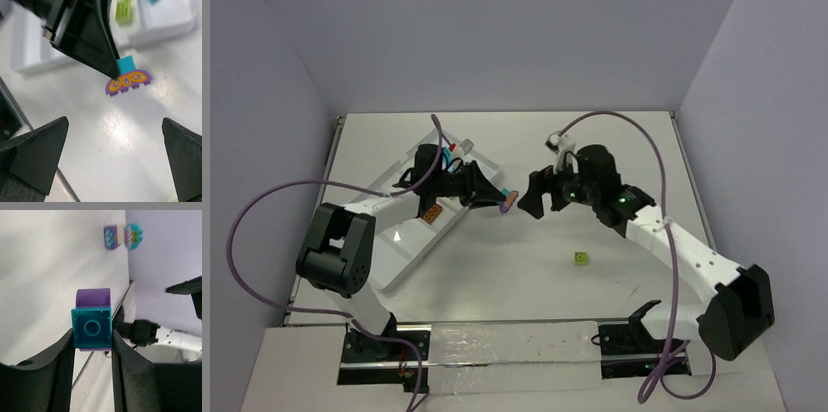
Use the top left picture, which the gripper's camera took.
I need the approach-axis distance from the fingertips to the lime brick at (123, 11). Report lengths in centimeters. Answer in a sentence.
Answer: Along where the gripper points, the separation between its tips and the lime brick at (123, 11) is 30.6 cm.
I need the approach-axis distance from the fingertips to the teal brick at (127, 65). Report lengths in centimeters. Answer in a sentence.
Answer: Along where the gripper points, the separation between its tips and the teal brick at (127, 65) is 8.2 cm.
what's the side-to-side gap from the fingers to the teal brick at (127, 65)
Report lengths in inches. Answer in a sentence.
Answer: Laterally, the teal brick at (127, 65) lies away from the gripper tips by 0.5 in right.
